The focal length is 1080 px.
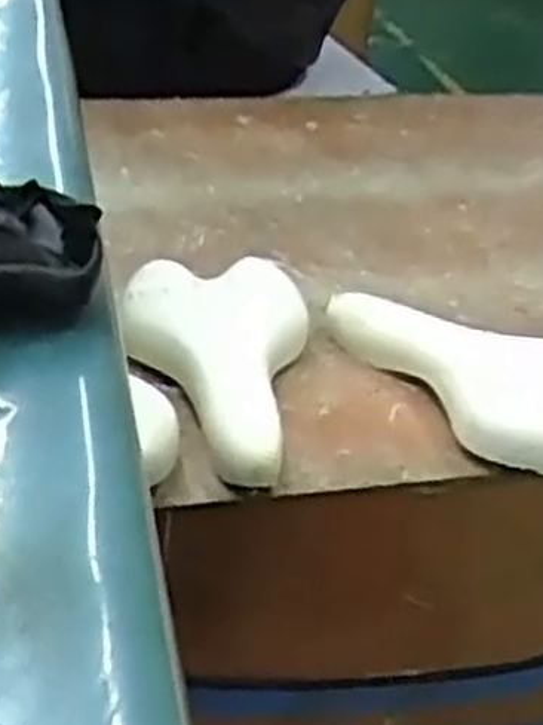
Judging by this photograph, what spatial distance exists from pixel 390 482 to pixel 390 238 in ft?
1.534

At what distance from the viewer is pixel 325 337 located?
0.976 metres

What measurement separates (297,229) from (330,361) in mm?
295

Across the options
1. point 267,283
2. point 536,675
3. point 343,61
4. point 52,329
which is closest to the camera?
point 52,329

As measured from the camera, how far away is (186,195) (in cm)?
127.1

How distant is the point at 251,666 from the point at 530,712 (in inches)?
13.03

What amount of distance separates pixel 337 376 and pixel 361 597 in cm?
19.8

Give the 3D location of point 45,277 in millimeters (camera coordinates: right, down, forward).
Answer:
(-125, -47, 597)

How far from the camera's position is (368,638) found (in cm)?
98.3

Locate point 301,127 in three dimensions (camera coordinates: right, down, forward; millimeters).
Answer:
(40, -319, 1523)

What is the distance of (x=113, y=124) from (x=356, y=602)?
2.439ft

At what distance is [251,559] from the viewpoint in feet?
2.938

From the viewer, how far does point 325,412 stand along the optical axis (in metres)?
0.863

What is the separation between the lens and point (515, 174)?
4.696 ft

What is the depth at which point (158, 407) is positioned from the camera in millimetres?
796

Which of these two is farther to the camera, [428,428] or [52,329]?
[428,428]

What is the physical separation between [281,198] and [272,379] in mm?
395

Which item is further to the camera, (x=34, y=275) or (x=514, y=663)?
(x=514, y=663)

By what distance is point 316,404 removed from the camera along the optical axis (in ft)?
2.861

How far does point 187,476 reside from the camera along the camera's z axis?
30.33 inches

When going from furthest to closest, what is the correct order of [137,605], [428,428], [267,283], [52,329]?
[267,283] > [428,428] > [52,329] > [137,605]

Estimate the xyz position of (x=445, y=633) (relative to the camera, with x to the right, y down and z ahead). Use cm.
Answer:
(15.9, 24.7, 99.0)

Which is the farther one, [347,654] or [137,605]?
[347,654]
